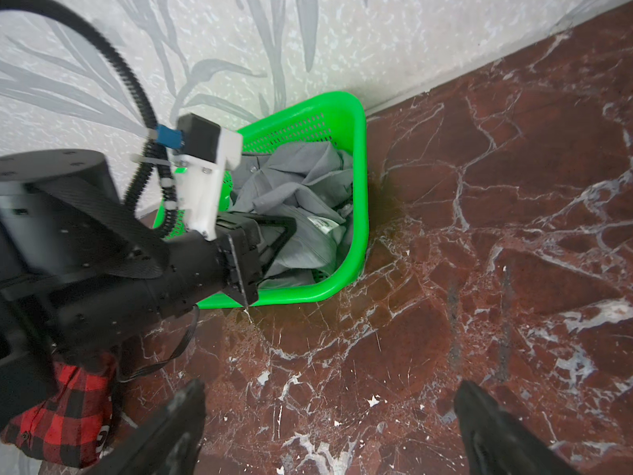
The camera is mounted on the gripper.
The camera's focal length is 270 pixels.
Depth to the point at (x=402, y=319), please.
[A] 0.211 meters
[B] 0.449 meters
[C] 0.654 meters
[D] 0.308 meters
D
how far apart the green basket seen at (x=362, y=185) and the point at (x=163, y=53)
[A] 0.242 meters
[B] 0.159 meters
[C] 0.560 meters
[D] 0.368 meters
D
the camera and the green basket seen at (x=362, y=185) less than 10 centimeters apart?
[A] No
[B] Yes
A
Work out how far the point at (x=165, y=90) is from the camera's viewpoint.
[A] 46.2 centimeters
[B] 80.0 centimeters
A
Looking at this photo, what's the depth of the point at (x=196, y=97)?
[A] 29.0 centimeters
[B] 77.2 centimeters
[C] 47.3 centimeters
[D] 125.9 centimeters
C
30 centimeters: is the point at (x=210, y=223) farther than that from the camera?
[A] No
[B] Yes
A
